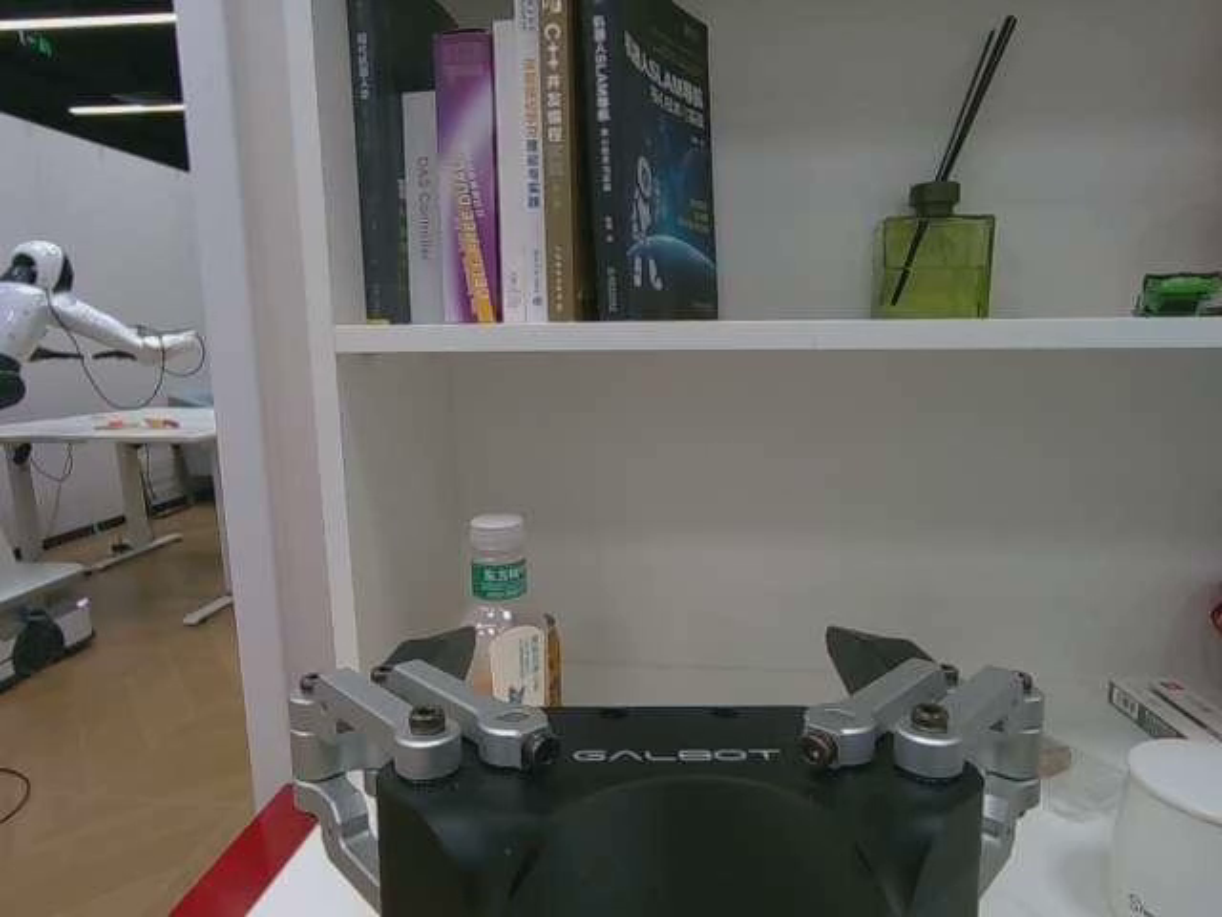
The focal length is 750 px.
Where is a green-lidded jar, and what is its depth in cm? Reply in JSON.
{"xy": [936, 266], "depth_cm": 64.2}
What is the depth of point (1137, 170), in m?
0.64
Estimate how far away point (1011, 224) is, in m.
0.66
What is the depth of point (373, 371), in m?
0.56
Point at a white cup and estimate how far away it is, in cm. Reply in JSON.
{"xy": [1169, 826], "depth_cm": 39.6}
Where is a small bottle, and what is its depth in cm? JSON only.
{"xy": [516, 667], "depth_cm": 54.9}
